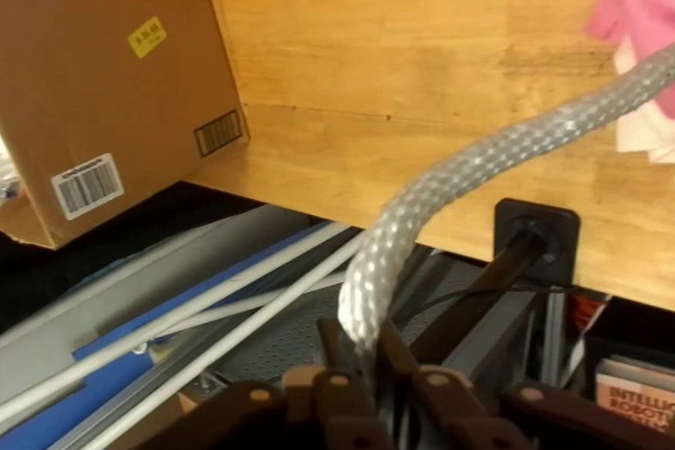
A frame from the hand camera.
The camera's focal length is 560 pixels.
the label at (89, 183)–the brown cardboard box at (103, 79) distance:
112 mm.
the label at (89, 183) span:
73 mm.
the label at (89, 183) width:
48 mm.
